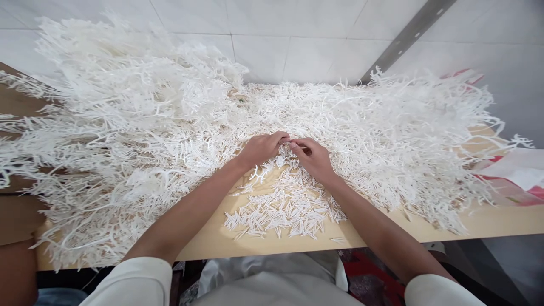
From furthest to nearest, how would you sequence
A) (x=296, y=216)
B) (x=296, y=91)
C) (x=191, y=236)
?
(x=296, y=91), (x=296, y=216), (x=191, y=236)

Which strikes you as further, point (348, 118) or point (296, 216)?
point (348, 118)

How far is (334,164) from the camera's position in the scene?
33.6 cm

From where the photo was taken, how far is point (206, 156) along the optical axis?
1.031 ft

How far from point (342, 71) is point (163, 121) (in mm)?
556

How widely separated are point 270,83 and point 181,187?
0.488 meters

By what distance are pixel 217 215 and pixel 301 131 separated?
1.081 feet

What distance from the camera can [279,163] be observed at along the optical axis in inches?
11.81

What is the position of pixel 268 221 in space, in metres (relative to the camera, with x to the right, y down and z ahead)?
(0.004, 0.185, 0.276)

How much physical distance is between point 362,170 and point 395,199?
107mm

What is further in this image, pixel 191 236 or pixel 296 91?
pixel 296 91

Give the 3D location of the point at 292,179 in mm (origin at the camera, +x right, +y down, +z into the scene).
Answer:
(62, 81, 315)

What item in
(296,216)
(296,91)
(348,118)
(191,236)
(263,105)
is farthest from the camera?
(296,91)

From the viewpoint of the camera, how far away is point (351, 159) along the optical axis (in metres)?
0.335

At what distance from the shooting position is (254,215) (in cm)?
27.9

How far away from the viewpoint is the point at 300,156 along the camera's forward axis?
0.288m

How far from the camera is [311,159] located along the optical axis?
0.278 m

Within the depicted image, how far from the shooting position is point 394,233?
0.747ft

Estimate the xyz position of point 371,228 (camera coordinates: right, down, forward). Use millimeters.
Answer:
(190, 178, 241)

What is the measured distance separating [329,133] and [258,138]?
204mm

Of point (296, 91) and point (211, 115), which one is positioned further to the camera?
point (296, 91)

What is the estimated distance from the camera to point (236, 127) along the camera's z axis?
14.29 inches

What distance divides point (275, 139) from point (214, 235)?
0.278 m
